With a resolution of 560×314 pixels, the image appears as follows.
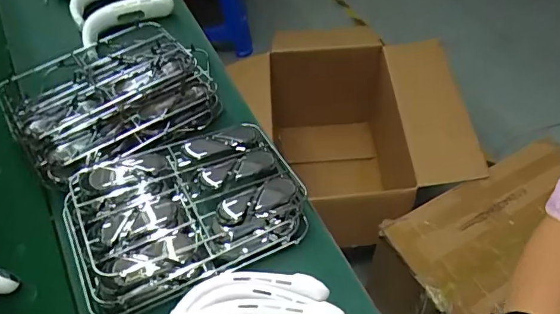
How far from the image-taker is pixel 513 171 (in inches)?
48.69

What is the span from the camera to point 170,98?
0.914m

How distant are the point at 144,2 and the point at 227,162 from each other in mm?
526

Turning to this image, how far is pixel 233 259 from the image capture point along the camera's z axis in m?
0.715

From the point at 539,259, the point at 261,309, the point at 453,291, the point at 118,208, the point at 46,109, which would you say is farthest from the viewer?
the point at 453,291

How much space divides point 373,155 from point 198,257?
4.488 feet

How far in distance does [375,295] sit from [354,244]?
0.261 metres

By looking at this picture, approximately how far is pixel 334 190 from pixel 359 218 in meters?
0.748

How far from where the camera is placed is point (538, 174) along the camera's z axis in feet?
4.050

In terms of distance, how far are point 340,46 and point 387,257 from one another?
35.22 inches

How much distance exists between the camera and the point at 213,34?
239.7cm

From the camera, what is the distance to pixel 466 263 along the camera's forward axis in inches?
44.27

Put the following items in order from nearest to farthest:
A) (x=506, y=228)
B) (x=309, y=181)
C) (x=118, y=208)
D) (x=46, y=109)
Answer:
(x=118, y=208) < (x=46, y=109) < (x=506, y=228) < (x=309, y=181)

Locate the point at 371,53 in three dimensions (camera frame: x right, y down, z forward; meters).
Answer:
(0.387, -0.434, 1.903)

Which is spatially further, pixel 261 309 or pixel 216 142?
pixel 216 142

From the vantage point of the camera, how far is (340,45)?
5.989 feet

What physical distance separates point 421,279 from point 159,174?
67.3cm

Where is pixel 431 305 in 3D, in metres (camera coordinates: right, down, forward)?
(0.358, 0.353, 1.033)

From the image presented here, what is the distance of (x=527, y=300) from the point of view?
332 millimetres

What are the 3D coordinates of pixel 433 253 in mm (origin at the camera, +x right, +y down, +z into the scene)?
(395, 248, 1131)

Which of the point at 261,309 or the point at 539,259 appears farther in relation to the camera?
the point at 261,309

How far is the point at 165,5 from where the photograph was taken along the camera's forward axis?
1.140 meters

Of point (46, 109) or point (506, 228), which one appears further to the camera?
point (506, 228)
